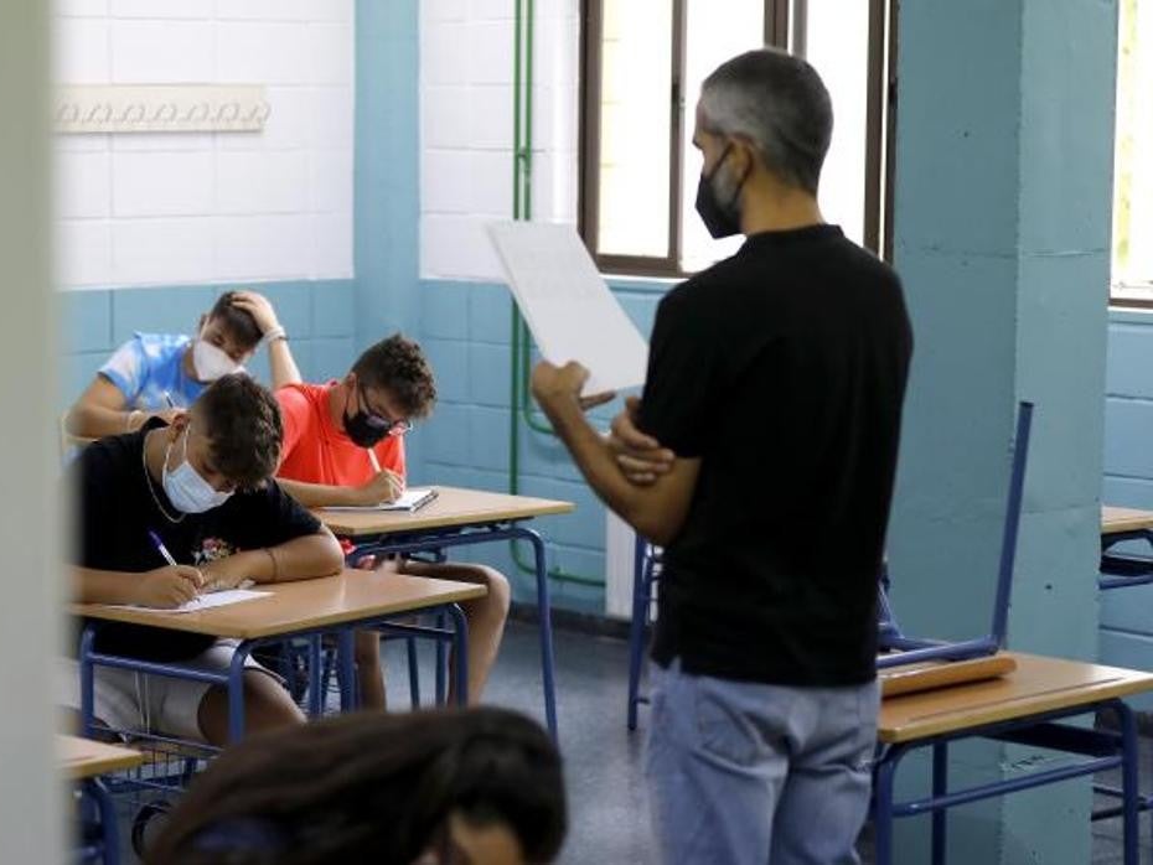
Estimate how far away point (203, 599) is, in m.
4.43
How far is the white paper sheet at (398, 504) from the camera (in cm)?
582.0
